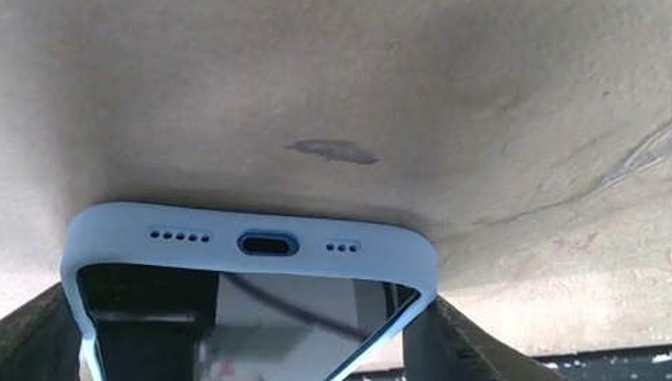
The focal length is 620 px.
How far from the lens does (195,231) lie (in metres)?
0.113

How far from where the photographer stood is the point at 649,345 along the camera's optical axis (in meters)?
0.196

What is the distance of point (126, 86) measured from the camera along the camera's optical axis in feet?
0.279

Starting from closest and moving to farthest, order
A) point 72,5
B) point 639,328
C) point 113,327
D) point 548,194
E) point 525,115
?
1. point 72,5
2. point 525,115
3. point 548,194
4. point 113,327
5. point 639,328

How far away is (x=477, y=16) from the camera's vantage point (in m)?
0.074

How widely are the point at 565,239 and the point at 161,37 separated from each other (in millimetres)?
91

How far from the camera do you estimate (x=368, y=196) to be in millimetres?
113

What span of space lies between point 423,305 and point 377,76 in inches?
2.29

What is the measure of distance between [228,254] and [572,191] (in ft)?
0.203

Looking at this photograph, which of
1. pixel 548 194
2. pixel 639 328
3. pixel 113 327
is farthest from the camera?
pixel 639 328

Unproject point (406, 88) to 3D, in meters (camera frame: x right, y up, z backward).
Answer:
(0.009, 0.014, -0.085)

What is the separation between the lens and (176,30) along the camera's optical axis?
0.248ft

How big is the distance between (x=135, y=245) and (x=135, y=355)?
5.0cm

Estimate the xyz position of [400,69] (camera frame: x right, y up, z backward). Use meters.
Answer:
(0.008, 0.016, -0.082)

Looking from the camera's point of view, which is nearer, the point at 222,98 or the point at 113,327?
the point at 222,98

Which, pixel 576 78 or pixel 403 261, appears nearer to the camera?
pixel 576 78

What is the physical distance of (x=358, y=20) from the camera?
0.074 meters

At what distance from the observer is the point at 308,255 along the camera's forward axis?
11.6 centimetres

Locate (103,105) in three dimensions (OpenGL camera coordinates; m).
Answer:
(-0.034, 0.013, -0.089)

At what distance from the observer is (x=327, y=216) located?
12.0 cm

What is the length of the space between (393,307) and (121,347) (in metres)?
0.065

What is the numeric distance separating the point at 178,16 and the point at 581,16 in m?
0.048

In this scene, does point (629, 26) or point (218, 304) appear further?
point (218, 304)
